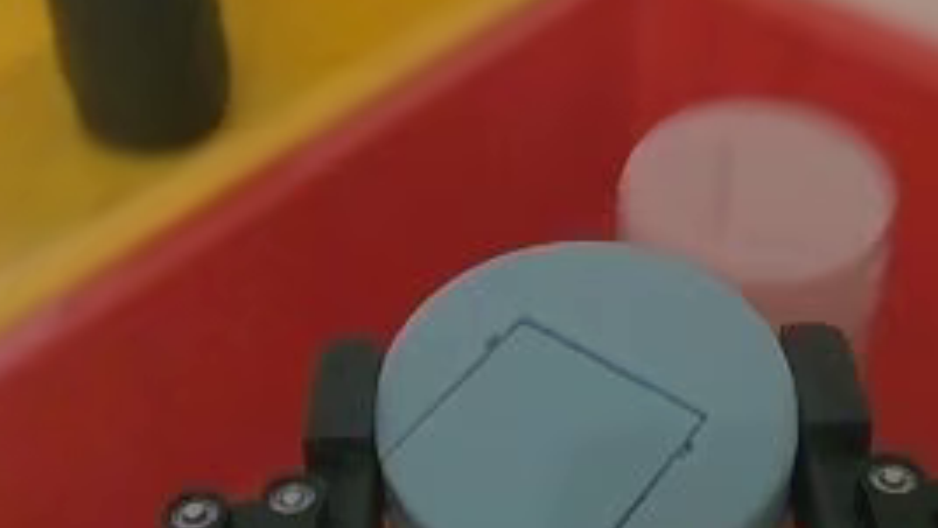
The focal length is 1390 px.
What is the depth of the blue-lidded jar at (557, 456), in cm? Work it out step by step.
Actual size: about 4.5 cm
Edges: (384, 465), (796, 445)
Size in the image = sqrt((796 - 384)^2 + (465 - 445)^2) = 412 px
Distance = focal length * actual size / size in the image = 1390 * 4.5 / 412 = 15.2 cm
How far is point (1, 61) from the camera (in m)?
0.42
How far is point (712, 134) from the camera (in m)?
0.27
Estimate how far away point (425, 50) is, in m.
0.32
